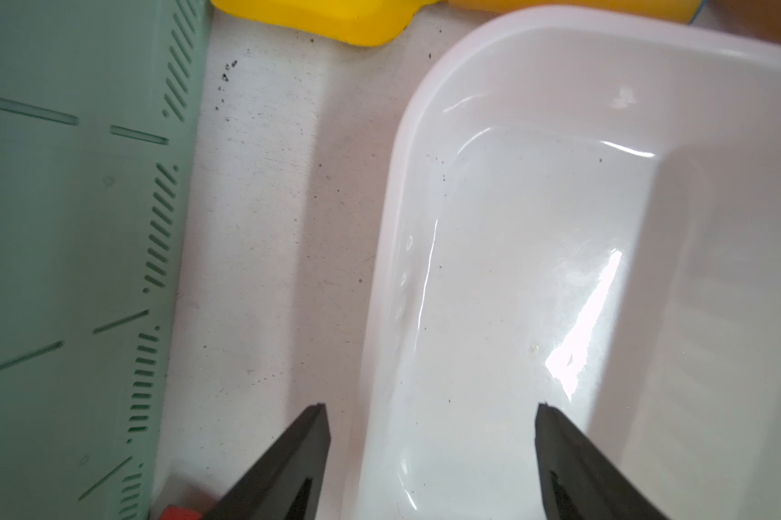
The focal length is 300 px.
How far does the holder at [77, 250] sit to either side of the jaws?
=> left: 136 millimeters
How far does the TCP still need to travel forward to reach the level of the holder at [77, 250]?
=> 43 millimeters
Up-down offset from the TCP line to the holder at [77, 250], per the wrist camera?
=> up: 36 millimeters
